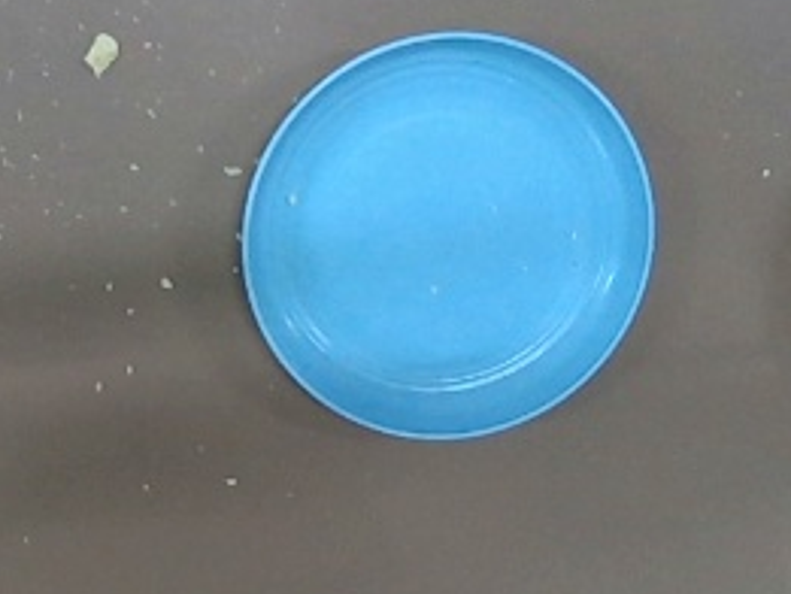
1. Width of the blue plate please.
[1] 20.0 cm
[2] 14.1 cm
1
